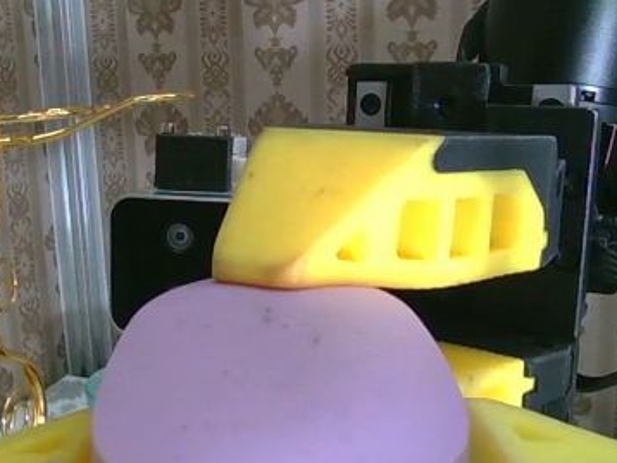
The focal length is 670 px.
Query: What's the camera's distance to the surface at (493,386)?
Result: 13.0 cm
Query: What's the camera's distance to the surface at (467,100)?
Result: 15.9 cm
Query: What's the camera's distance to the surface at (147,276)?
Result: 19.2 cm
Query: What's the camera's distance to the surface at (2,272)?
Result: 71.3 cm
